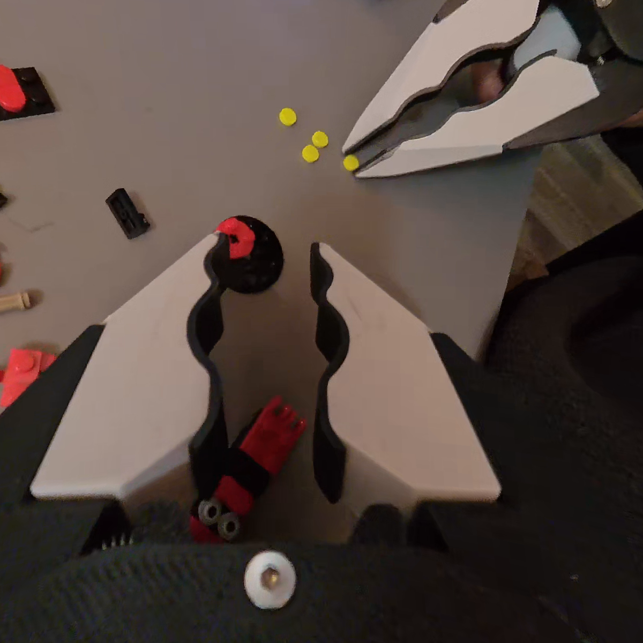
Operator: Tell which is farther away: the spot at pixel (355, 32) or the spot at pixel (141, 253).
A) the spot at pixel (141, 253) B) the spot at pixel (355, 32)
Robot: B) the spot at pixel (355, 32)
Operator: Tell which is farther away: the spot at pixel (192, 428) or the spot at pixel (243, 365).
A) the spot at pixel (243, 365) B) the spot at pixel (192, 428)
Robot: A) the spot at pixel (243, 365)
Operator: Tell which is farther away: the spot at pixel (590, 215) or the spot at pixel (359, 334).
A) the spot at pixel (590, 215) B) the spot at pixel (359, 334)
Robot: A) the spot at pixel (590, 215)
Operator: What depth does the camera see the spot at pixel (533, 422) at?
A) 37 centimetres B) 20 centimetres
Robot: B) 20 centimetres
